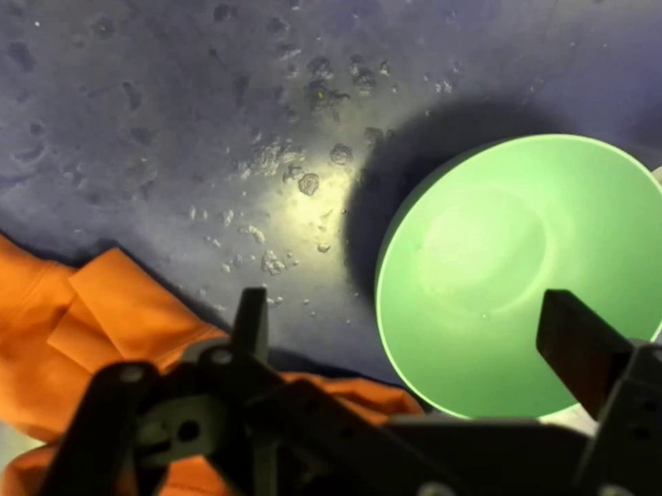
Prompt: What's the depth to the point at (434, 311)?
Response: Maybe 33.1 centimeters.

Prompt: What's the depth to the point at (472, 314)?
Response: Maybe 33.8 centimeters.

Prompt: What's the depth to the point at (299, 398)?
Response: Maybe 9.3 centimeters.

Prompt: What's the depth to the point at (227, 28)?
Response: Maybe 28.0 centimeters.

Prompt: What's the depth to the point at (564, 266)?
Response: Maybe 33.0 centimeters.

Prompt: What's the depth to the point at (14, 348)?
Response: Maybe 28.4 centimeters.

